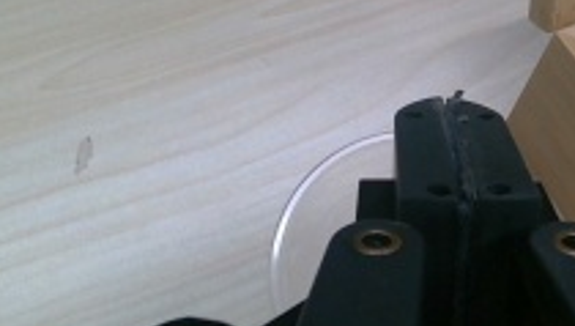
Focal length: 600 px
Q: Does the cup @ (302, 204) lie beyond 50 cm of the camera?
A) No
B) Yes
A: A)
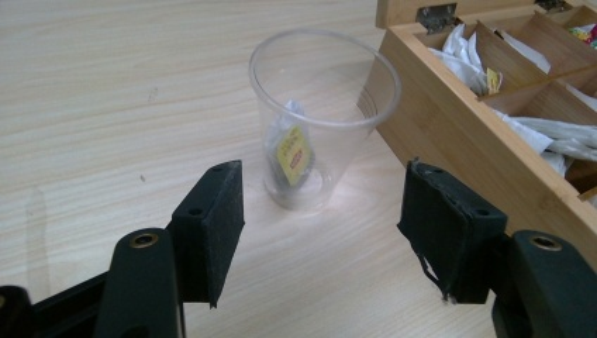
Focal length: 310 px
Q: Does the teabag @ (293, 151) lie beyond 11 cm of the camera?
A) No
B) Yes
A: B)
